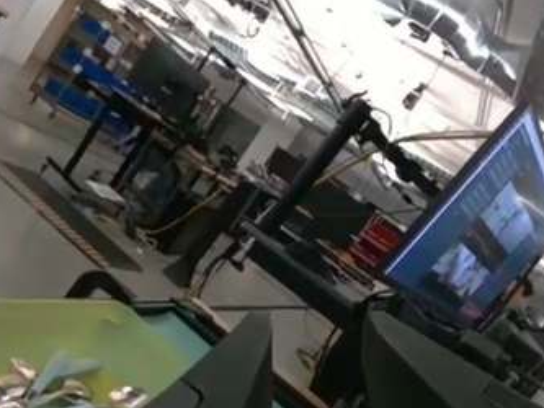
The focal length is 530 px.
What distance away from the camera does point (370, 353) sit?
0.097 metres

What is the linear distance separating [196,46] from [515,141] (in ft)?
14.301

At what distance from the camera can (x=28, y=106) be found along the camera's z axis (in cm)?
512.2

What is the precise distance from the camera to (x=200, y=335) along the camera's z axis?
2.731ft

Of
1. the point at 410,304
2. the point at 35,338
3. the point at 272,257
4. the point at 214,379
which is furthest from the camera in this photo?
the point at 272,257

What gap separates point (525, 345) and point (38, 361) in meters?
0.523

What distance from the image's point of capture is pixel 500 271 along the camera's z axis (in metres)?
1.291

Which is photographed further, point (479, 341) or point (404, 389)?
point (479, 341)

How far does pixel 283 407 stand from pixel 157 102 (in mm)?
3935

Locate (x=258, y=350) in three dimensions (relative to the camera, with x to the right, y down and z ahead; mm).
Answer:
(-2, 24, 84)

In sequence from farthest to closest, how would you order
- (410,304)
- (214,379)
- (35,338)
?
(410,304) > (35,338) > (214,379)

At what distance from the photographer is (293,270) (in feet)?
3.789

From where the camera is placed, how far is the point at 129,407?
0.486m

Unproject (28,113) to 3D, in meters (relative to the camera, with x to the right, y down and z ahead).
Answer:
(-2.332, -0.862, 5.119)

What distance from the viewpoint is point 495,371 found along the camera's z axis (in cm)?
55.7

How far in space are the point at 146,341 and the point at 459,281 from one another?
2.724ft

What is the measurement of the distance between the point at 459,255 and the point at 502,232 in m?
0.157

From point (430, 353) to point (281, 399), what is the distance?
0.743 metres

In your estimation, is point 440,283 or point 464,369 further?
point 440,283

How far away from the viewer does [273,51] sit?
4.829 metres

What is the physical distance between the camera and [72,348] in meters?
0.521

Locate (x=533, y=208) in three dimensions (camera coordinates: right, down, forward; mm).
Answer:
(611, 11, 1235)

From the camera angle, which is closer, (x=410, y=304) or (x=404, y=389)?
(x=404, y=389)
